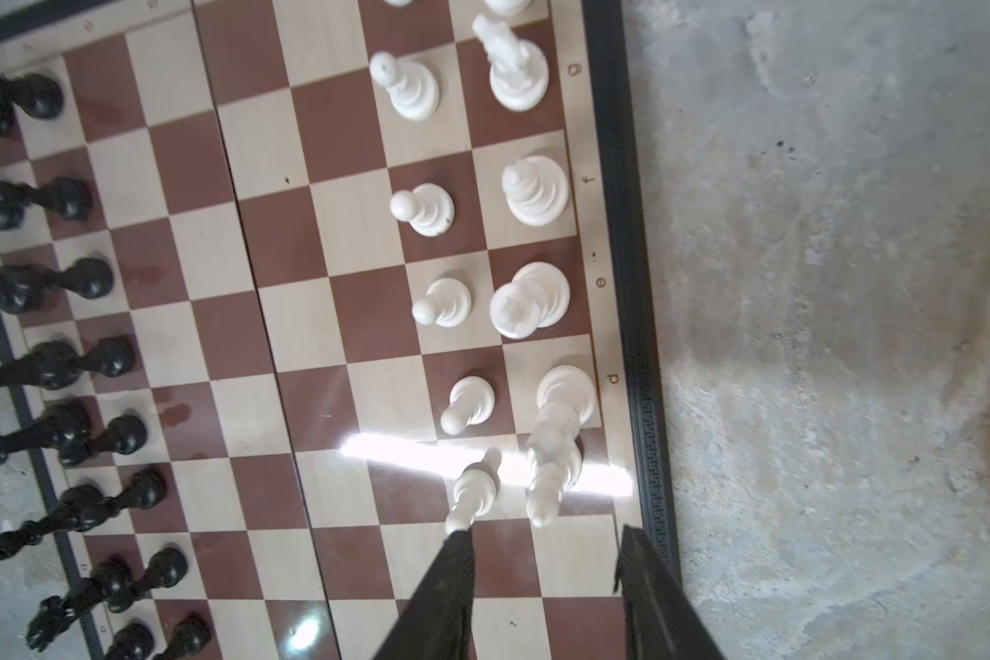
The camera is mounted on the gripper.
Give me the fingertip distance to the black pawn at (191, 632). Say it as you would aloud.
two hundred five millimetres
